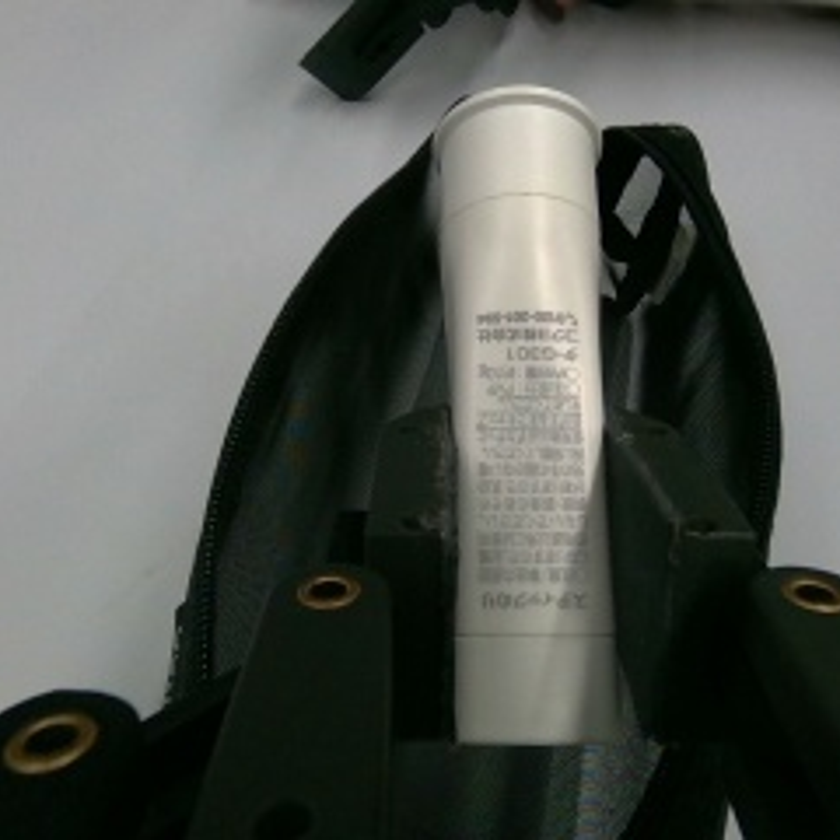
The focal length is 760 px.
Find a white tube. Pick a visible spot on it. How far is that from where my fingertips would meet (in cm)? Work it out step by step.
Where the fingertips would meet: pixel (523, 470), depth ≈ 11.4 cm
White tube: pixel (530, 376), depth ≈ 10.0 cm
Ahead = object depth − fingertip depth = 10.0 − 11.4 = -1.4 cm
Right of the fingertips ≈ 0.0 cm
Down from the fingertips ≈ -1.3 cm
Total distance = √(ahead² + right² + down²) = √((-1.4)² + 0.0² + (-1.3)²) = 1.9 cm
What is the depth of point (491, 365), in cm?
10.2
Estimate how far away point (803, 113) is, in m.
0.289
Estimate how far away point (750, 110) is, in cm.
28.9
